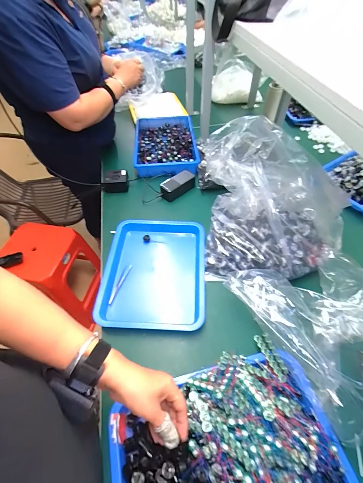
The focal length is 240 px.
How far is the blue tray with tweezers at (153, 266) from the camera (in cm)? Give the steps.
Opposite edges: (93, 309), (205, 309)
True size parallel to the image plane ~ 30.9 cm
Size in the image = 205 - 93 = 112 px
Distance = focal length * true size / size in the image = 240 * 30.9 / 112 = 66.2 cm
